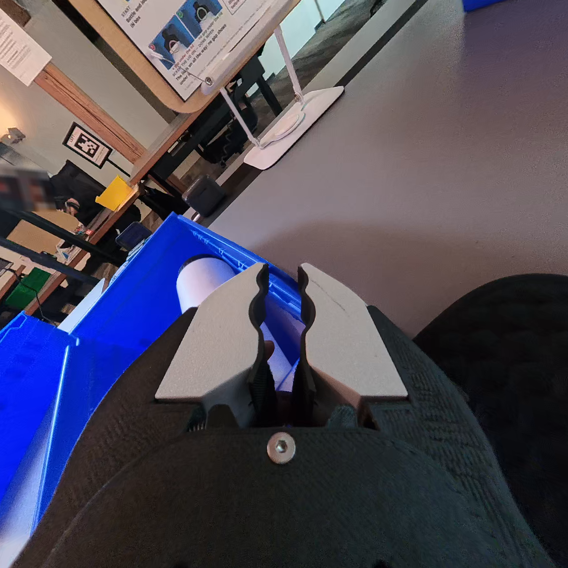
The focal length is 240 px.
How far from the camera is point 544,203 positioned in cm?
17.0

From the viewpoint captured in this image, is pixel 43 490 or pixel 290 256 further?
pixel 290 256

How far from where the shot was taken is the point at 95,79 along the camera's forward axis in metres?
4.499

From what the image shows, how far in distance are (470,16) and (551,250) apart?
0.426 m

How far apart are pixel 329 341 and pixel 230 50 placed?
0.524 meters

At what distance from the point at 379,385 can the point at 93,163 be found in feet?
10.238

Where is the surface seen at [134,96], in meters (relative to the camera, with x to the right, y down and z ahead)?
(-3.083, -3.855, 4.903)

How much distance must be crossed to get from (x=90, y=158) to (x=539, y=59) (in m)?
3.062

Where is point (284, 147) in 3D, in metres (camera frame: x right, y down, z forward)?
(0.001, -0.275, 0.479)

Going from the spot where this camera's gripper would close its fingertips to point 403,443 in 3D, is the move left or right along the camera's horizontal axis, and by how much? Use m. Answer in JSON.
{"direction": "right", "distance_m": 0.026}

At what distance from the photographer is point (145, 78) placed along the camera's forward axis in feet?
1.254

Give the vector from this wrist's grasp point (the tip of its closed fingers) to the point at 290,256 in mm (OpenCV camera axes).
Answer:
(9, -25, 157)

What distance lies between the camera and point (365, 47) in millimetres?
515

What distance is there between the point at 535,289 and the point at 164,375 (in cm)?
19.1

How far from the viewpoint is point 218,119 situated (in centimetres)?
152.3

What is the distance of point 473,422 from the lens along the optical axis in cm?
5.7

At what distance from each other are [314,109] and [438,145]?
13.18 inches

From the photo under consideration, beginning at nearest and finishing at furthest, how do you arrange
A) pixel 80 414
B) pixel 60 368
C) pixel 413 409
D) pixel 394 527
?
pixel 394 527 < pixel 413 409 < pixel 80 414 < pixel 60 368

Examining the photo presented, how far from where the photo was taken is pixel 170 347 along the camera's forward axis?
7.7 cm

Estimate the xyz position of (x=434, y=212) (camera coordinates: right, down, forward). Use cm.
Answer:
(13.7, -6.5, 21.6)

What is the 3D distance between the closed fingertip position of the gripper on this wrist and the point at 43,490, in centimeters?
21.6

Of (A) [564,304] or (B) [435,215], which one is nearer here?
(A) [564,304]

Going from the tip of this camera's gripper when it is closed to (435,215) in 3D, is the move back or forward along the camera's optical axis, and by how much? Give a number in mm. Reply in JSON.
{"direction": "forward", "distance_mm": 71}

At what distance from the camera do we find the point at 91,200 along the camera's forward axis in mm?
2027

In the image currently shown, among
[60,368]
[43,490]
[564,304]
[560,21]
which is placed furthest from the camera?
[60,368]

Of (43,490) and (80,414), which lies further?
(80,414)

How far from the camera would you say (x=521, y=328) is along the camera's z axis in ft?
0.428
